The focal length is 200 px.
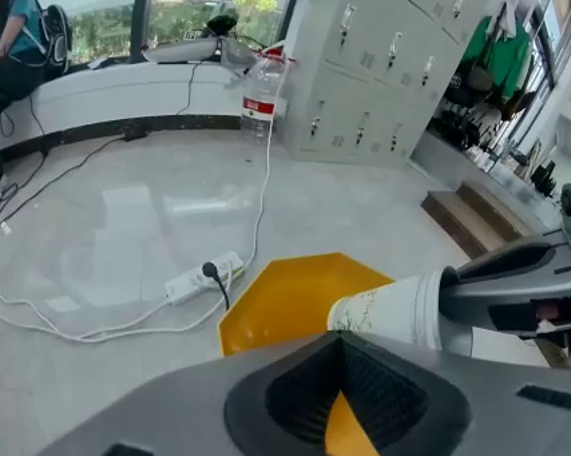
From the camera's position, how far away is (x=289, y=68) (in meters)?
0.999

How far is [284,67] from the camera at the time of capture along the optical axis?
0.905 m

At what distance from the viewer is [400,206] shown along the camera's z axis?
0.926 meters

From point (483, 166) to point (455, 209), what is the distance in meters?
0.793

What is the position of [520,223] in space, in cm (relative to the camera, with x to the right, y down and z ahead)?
(145.2, -4.3, 73.0)

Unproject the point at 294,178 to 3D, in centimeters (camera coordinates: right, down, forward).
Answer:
(3.9, -22.9, 92.5)

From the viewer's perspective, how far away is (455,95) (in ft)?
3.728

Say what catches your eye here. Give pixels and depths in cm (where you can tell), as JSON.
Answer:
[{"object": "cup", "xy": [393, 306]}, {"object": "water bottle", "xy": [256, 104]}, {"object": "bin", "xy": [286, 296]}, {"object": "white power strip", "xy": [198, 285], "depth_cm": 46.8}]

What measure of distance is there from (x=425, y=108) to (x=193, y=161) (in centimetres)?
137.3

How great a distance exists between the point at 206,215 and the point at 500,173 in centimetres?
207.9

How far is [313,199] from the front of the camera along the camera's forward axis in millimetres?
828

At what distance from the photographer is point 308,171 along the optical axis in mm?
996

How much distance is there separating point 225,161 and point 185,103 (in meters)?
0.504

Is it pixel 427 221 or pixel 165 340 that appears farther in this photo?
pixel 427 221

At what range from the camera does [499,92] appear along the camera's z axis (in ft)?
3.208

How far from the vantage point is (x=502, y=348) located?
39.3 centimetres

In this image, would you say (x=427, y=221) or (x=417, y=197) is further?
(x=417, y=197)

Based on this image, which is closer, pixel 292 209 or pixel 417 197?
pixel 292 209
